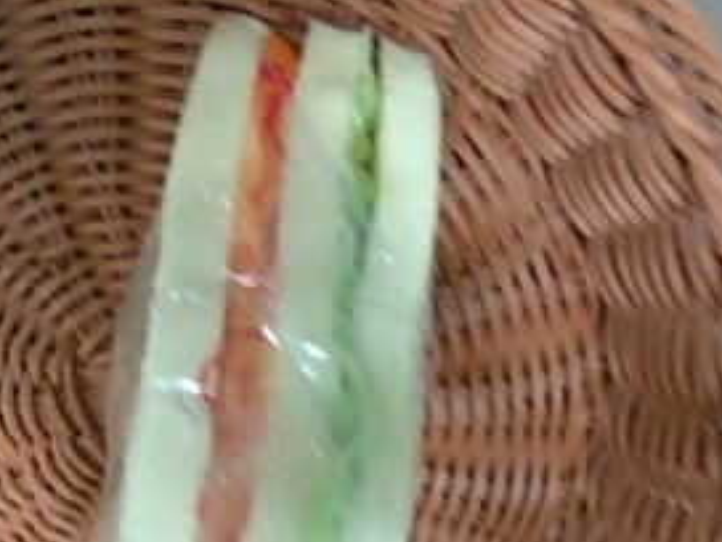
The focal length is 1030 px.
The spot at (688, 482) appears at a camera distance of 223mm.
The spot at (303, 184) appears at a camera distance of 189mm.
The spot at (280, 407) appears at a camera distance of 167mm.
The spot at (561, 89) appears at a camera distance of 211mm.
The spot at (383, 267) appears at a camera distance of 188mm.
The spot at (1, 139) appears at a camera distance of 242mm.
